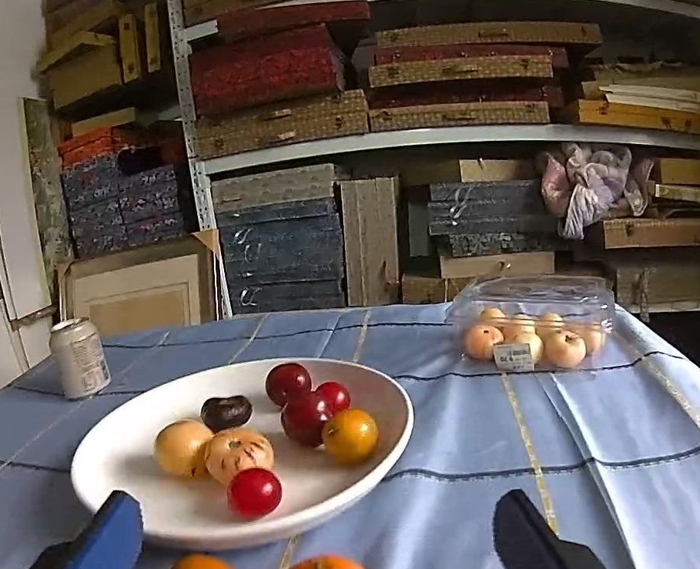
If I drew a straight line from point (504, 254) to the white round plate seen at (124, 471), how long would it be?
Options: 2.32m | 0.65m | 4.39m | 1.22m
1.22m
Estimate the real-world distance between point (540, 219) and point (361, 65).
Options: 1.13m | 0.52m | 0.77m | 1.67m
0.77m
Based on this photo, what's the distance between point (99, 232) and point (545, 313)?
Options: 0.81m | 3.18m | 1.61m | 6.29m
1.61m
For this image, determine the depth of point (38, 142).
Options: 1.45m | 2.11m | 3.07m
1.45m
Judging from the image, how far is point (38, 142) from point (179, 496)?
Options: 1.71m | 2.46m
1.71m
Estimate depth: the white round plate seen at (124, 471).
Options: 0.31m | 0.45m
0.31m
